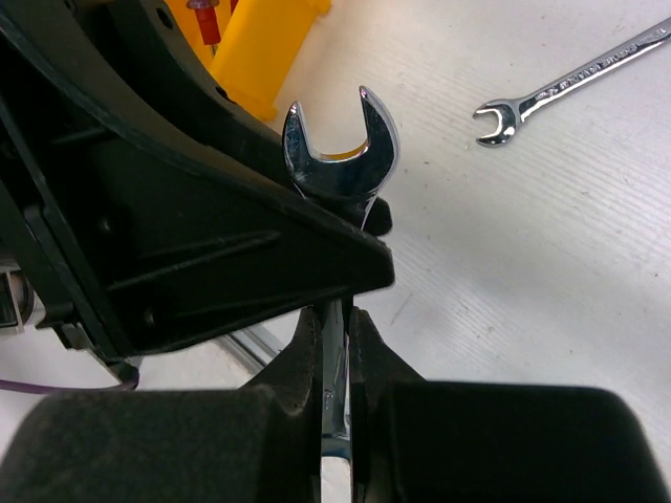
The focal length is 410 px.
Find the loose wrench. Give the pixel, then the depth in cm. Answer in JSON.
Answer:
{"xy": [556, 89], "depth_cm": 25.1}

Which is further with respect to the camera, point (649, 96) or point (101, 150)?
point (649, 96)

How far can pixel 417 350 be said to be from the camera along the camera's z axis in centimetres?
30.1

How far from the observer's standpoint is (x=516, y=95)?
26.2 cm

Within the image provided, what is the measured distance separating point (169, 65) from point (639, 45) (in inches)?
9.95

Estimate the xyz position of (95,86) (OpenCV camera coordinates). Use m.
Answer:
(-0.058, -0.040, 0.097)

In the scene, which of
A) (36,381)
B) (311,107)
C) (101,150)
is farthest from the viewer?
(36,381)

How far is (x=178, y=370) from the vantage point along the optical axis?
39.4cm

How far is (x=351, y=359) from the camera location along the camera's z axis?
98mm

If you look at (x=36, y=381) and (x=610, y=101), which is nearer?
(x=610, y=101)

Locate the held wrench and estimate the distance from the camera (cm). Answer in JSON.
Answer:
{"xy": [340, 157], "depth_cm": 11.9}

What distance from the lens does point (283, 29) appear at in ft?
0.951

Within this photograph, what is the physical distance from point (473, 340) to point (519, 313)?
0.117ft

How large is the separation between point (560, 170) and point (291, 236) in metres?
0.209

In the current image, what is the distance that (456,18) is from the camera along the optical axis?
0.273 m

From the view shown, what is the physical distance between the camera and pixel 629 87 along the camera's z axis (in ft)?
0.777

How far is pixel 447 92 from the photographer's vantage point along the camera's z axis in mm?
279

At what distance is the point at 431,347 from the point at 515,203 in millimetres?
115

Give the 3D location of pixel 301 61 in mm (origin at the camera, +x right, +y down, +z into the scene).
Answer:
(-31, -152, 323)
